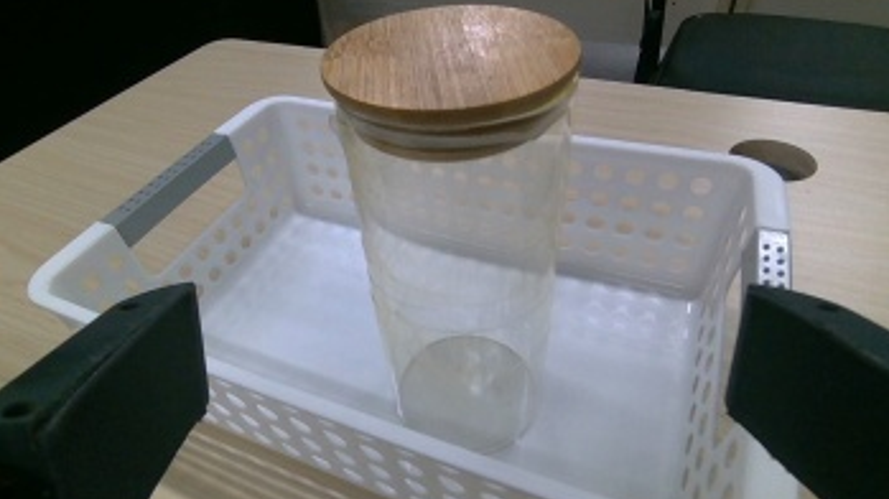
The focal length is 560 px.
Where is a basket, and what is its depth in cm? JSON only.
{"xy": [638, 487], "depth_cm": 20.9}
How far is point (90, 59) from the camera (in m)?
0.929
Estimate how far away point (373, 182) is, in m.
0.148
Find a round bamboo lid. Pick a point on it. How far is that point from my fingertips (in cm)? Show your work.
Where the fingertips would meet: at (458, 299), depth ≈ 11.2 cm
Round bamboo lid: at (439, 70), depth ≈ 13.4 cm
Ahead = object depth - fingertip depth = 13.4 - 11.2 = 2.2 cm
Right of the fingertips ≈ -0.3 cm
Down from the fingertips ≈ -5.4 cm
Total distance = √(ahead² + right² + down²) = √(2.2² + (-0.3)² + (-5.4)²) = 5.8 cm
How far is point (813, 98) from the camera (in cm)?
81.5
